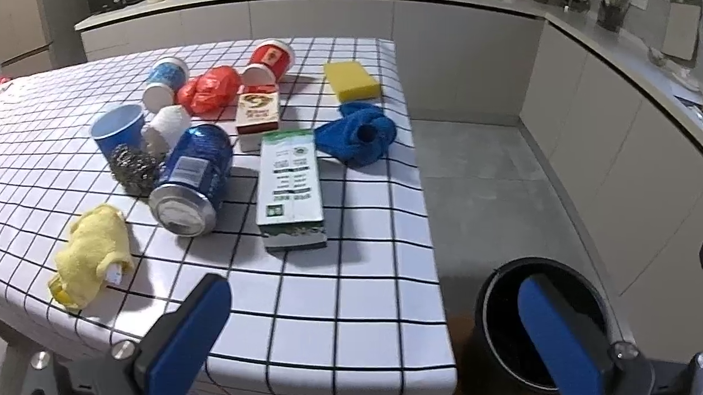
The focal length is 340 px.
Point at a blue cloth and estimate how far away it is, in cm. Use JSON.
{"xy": [357, 132], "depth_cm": 33.4}
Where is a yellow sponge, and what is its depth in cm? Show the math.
Pixel: (352, 79)
Edges: (328, 83), (375, 78)
Span in the image = sqrt((375 - 328)**2 + (83 - 78)**2) = 47 px
Real span ~ 6.8 cm
Depth = focal length * real span / span in the image = 340 * 6.8 / 47 = 49.2 cm
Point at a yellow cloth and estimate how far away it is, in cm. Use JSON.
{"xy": [93, 248], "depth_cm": 20.4}
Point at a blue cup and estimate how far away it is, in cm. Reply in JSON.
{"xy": [119, 132], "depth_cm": 31.5}
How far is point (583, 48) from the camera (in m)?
1.270
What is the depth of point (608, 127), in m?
1.159
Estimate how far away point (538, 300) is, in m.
0.093
